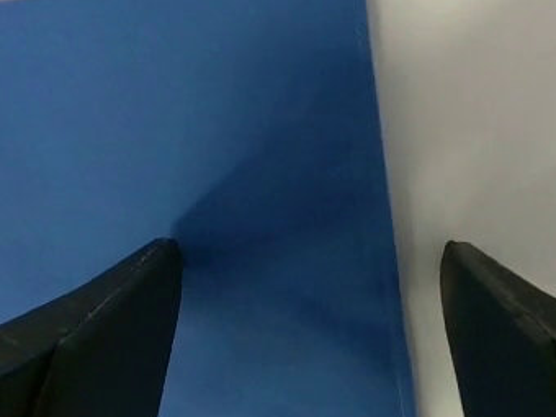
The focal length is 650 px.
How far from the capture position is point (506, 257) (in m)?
0.15

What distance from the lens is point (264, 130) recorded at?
0.15 m

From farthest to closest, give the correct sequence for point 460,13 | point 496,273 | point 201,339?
point 201,339
point 460,13
point 496,273

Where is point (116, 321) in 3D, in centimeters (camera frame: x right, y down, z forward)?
(-2.6, 1.8, 10.7)

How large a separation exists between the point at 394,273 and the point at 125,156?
0.07m

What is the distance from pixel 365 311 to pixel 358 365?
0.047ft

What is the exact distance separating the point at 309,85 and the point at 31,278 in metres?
0.08

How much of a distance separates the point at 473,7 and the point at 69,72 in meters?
0.09

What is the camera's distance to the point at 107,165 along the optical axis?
152 mm

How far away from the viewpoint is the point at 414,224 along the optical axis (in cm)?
15.4

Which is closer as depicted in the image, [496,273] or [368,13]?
[496,273]

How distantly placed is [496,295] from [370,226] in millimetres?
48

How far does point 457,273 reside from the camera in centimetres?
12.8

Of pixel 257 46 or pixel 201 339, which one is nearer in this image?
pixel 257 46

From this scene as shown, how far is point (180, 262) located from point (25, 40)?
6.2 cm

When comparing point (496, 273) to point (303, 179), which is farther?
point (303, 179)

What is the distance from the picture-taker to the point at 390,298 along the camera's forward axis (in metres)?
0.15

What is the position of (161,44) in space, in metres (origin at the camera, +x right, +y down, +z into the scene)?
(-0.026, -0.036, 0.143)

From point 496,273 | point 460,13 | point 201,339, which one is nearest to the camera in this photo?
point 496,273

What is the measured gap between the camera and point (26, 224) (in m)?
0.16

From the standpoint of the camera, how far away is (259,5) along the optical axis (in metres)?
0.14

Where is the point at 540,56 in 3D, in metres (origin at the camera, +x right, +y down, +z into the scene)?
(0.058, -0.034, 0.138)

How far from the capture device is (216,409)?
167 millimetres
